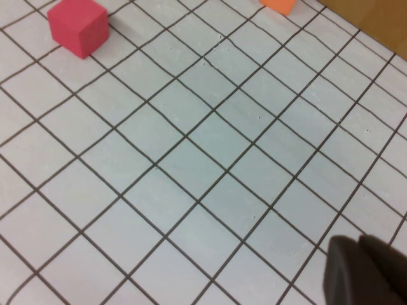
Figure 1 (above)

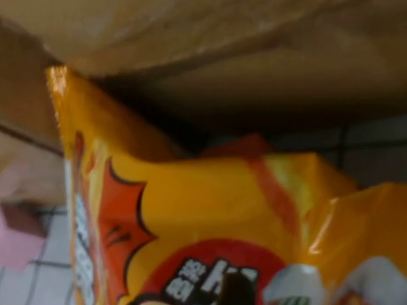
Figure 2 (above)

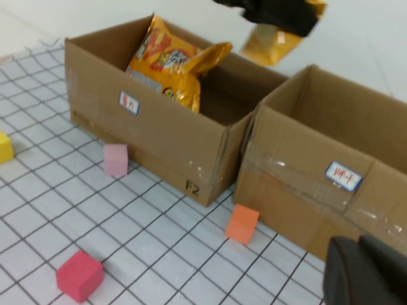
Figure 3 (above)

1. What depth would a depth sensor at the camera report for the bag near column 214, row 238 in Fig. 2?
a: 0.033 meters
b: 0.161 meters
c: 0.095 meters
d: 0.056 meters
b: 0.161 meters
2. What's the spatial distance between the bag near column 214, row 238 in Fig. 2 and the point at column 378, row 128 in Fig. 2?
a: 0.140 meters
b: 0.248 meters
a: 0.140 meters
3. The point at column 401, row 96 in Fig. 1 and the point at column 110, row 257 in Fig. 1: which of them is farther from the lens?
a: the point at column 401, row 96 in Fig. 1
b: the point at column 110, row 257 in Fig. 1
a: the point at column 401, row 96 in Fig. 1
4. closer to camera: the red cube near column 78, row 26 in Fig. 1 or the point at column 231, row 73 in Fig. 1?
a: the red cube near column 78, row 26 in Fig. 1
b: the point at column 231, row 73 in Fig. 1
a: the red cube near column 78, row 26 in Fig. 1
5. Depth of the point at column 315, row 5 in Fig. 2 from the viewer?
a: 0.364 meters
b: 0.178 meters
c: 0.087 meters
b: 0.178 meters
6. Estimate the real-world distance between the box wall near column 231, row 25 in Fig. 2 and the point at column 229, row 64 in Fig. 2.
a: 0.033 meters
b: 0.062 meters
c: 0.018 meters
a: 0.033 meters
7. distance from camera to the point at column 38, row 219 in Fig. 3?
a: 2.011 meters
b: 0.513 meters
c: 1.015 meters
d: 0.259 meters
b: 0.513 meters
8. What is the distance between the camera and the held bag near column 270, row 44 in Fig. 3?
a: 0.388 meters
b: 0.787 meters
a: 0.388 meters
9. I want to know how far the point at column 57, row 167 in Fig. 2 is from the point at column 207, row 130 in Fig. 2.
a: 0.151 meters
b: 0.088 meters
b: 0.088 meters
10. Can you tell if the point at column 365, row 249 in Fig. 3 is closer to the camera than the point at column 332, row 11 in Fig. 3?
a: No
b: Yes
b: Yes
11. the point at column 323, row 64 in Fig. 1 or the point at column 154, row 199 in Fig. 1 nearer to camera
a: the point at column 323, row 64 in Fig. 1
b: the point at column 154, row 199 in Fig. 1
b: the point at column 154, row 199 in Fig. 1
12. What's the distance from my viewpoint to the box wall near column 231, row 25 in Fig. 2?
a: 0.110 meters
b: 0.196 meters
b: 0.196 meters
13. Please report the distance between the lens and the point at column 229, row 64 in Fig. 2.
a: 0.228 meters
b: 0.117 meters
a: 0.228 meters
